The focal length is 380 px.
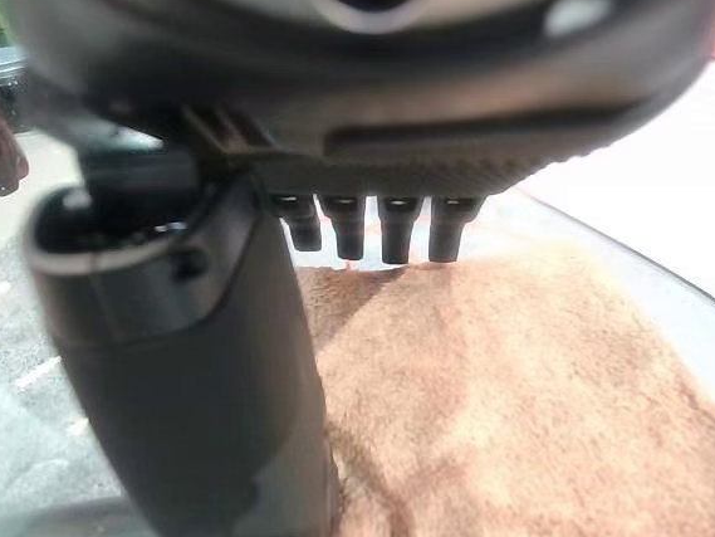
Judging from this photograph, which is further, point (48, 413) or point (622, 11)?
point (48, 413)

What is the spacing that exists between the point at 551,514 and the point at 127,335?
13.7 cm

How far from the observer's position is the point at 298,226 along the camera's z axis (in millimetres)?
141

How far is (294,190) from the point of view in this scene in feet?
0.250

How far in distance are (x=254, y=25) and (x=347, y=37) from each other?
11 mm

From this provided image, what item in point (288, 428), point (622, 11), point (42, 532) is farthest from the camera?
point (42, 532)

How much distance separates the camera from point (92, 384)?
0.176 feet

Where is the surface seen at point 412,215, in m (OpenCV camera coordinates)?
(0.022, -0.021, 0.146)

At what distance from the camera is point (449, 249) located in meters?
0.168

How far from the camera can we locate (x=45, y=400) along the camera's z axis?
0.596 feet

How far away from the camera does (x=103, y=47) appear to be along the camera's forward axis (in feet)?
0.149

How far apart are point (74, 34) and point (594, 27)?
62 millimetres

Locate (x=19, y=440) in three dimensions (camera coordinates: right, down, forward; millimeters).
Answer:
(-153, 78, 167)

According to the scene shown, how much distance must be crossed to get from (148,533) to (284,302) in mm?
129

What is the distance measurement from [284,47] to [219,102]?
0.040 ft

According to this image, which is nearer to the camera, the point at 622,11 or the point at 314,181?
the point at 622,11

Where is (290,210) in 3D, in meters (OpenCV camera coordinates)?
(-0.024, -0.021, 0.133)

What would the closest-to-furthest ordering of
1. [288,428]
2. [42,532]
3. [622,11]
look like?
[622,11] → [288,428] → [42,532]

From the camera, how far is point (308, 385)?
7.5 centimetres

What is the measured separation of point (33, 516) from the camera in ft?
0.453

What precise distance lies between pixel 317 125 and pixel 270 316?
31 mm

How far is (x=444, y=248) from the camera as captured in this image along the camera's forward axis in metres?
0.166
